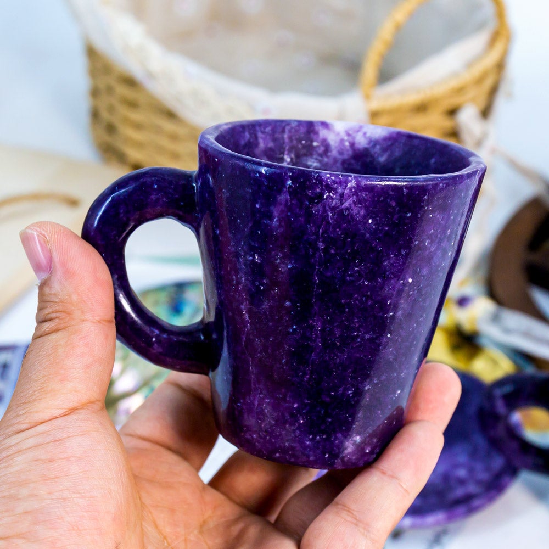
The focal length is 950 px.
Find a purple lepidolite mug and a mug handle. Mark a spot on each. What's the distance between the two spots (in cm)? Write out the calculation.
Purple lepidolite mug: at (302, 276), depth ≈ 25.8 cm
Mug handle: at (111, 245), depth ≈ 27.8 cm
Gap across the image ≈ 5.6 cm
Depth gap = 27.8 - 25.8 = 2.0 cm
Straight-line distance = sqrt(gap across the image^2 + depth gap^2) = sqrt(5.6^2 + 2.0^2) = 5.9 cm
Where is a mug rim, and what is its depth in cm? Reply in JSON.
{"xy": [385, 179], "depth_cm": 24.8}
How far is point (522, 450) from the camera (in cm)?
38.9
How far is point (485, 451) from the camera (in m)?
0.402
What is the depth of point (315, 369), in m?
0.269
